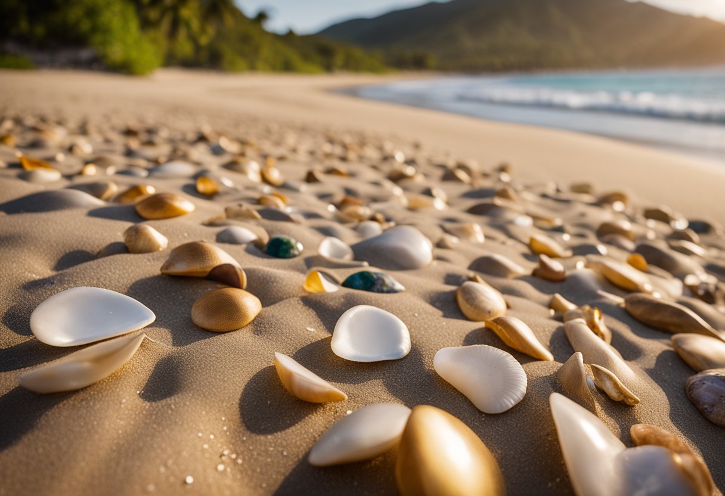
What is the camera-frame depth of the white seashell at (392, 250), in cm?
34.7
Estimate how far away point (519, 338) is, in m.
0.238
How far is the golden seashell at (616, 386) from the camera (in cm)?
20.9
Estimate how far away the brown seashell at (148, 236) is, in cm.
29.1
